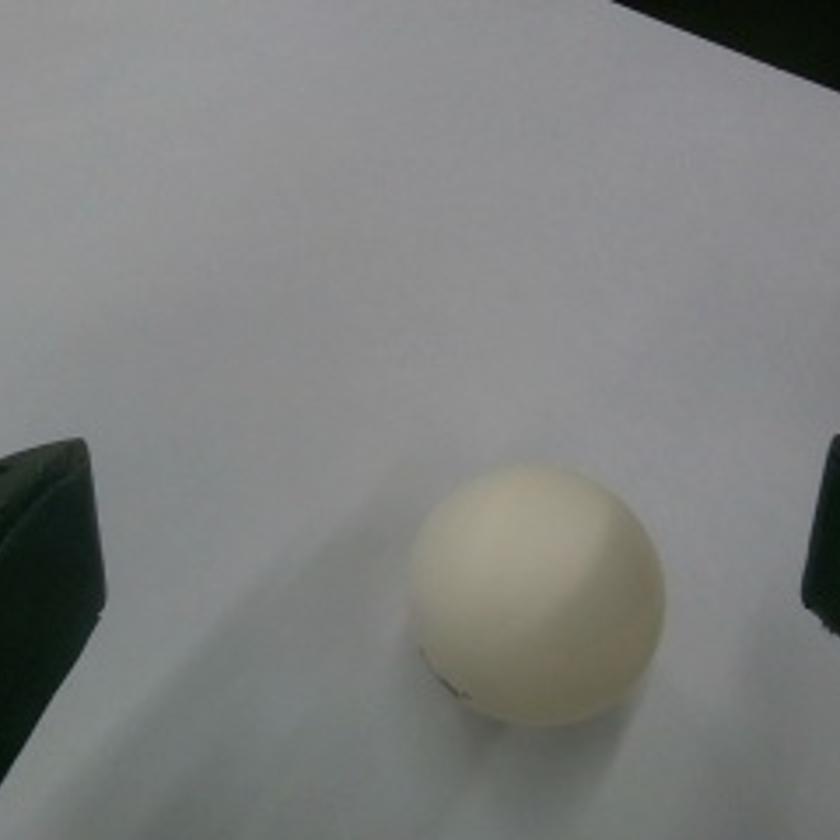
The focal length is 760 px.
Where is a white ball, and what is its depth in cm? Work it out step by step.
Pixel: (537, 575)
Edge pixels: (539, 467), (539, 722)
Span in pixels = 722 − 467 = 255 px
Physical span ≈ 3.8 cm
Depth = focal length × physical span ÷ span in pixels = 760 × 3.8 ÷ 255 = 11.3 cm
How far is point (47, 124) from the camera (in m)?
0.222
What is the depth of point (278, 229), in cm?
20.4
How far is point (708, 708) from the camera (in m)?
0.135
